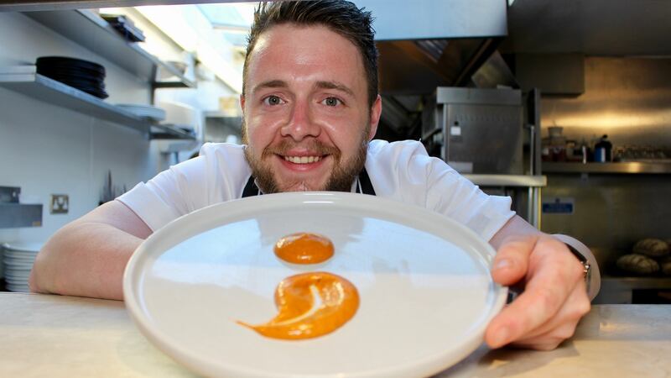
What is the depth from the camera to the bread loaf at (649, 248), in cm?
378.9
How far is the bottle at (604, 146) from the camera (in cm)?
413.3
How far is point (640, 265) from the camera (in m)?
3.688
